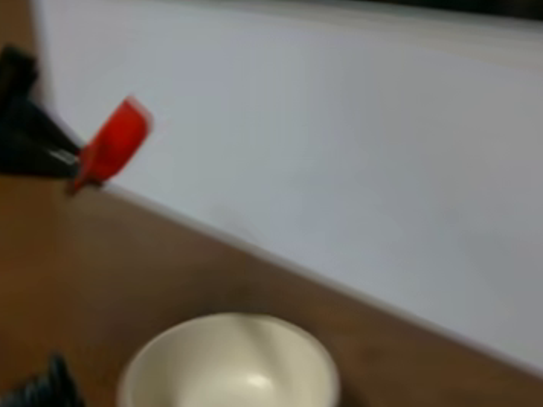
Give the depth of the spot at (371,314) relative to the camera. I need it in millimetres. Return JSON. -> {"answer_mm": 641}
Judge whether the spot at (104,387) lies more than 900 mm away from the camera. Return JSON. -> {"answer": false}
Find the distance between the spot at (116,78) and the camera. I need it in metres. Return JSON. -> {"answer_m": 0.888}
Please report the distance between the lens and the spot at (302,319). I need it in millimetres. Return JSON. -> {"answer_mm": 630}
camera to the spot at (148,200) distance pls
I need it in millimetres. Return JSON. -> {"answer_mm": 945}
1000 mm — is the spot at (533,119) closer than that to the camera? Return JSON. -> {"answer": true}
